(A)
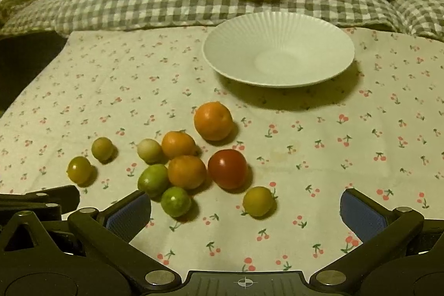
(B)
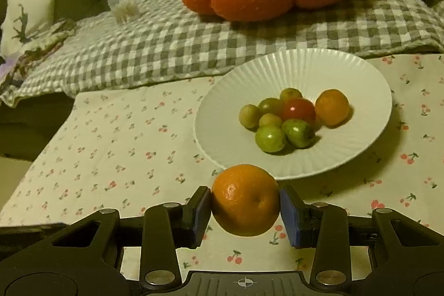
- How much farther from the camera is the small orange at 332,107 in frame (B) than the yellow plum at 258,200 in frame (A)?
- 4.0 centimeters
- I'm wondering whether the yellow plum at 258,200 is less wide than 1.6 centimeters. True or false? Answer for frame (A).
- false
